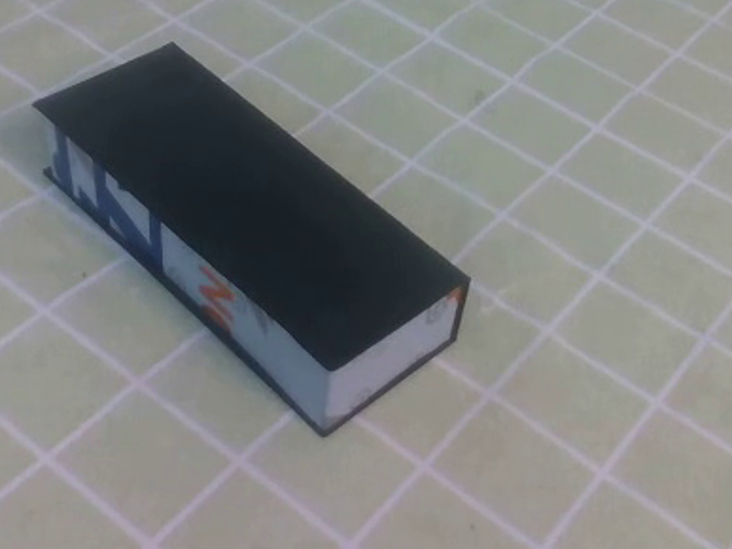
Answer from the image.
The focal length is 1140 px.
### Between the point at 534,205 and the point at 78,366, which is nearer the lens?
The point at 78,366

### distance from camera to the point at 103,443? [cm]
Around 39.5 centimetres

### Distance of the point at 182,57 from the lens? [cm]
Around 47.7 centimetres

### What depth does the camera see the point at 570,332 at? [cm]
Around 44.8 centimetres

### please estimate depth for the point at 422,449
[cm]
Around 40.8 centimetres

